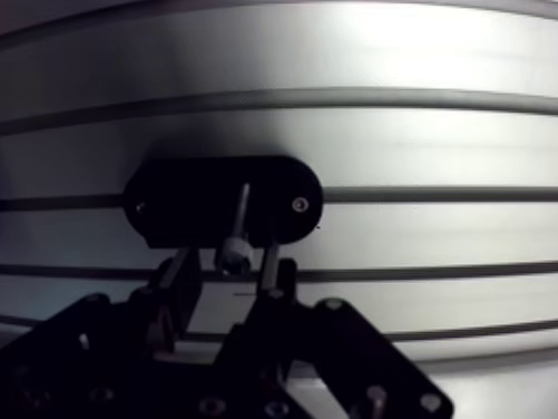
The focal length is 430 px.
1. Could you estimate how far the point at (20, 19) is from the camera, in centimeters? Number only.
18.1
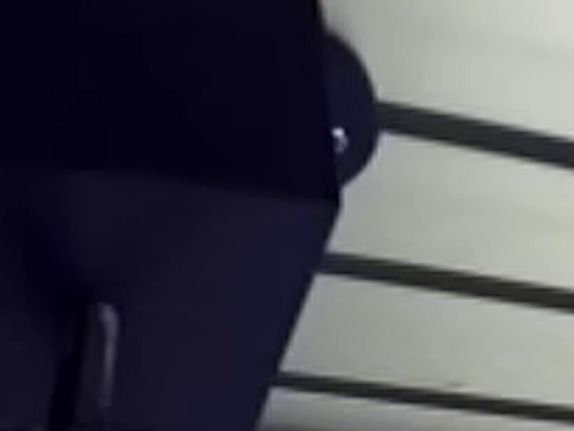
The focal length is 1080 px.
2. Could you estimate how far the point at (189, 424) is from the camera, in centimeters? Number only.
21.2
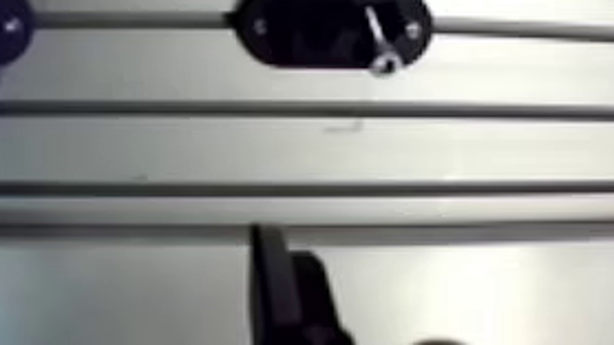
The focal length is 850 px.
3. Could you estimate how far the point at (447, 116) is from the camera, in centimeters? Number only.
48.7
